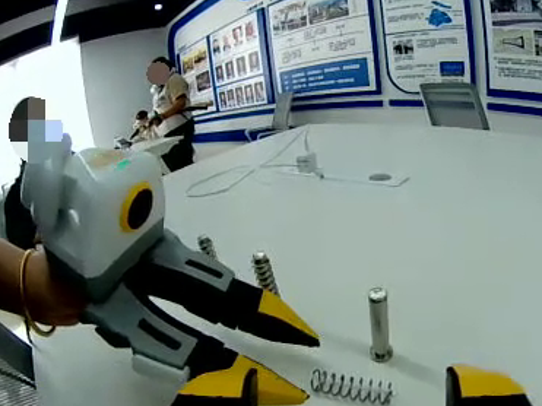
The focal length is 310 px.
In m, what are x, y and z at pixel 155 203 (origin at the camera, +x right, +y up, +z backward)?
(-0.065, 0.001, -0.165)

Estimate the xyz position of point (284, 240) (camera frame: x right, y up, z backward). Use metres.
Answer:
(0.016, -0.046, -0.383)

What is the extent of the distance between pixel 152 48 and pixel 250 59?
229.4 cm

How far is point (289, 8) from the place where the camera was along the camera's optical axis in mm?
2540

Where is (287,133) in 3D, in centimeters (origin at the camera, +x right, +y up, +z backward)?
(5.7, 27.6, -120.9)

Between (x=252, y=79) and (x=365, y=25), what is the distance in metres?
1.540

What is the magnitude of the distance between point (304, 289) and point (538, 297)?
0.216 metres

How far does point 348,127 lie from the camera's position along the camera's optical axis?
1132 millimetres

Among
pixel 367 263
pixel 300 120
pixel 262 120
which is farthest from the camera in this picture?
pixel 262 120

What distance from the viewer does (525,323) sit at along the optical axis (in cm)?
16.0

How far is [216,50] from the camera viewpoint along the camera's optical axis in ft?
11.737

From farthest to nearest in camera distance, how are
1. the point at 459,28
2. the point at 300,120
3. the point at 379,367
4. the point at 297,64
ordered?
1. the point at 300,120
2. the point at 297,64
3. the point at 459,28
4. the point at 379,367

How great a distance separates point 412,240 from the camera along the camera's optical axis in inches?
12.36

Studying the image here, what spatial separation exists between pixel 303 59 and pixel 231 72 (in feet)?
3.833

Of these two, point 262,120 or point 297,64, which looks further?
point 262,120

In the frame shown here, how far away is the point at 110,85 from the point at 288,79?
297.6 cm

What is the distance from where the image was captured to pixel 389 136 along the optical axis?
0.869 meters

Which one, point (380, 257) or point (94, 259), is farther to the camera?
point (380, 257)

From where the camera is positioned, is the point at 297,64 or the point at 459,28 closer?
the point at 459,28

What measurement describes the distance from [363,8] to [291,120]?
1364 millimetres

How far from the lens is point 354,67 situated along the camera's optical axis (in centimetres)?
231.9

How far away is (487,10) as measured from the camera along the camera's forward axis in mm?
1341

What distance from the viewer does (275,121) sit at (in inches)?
116.38
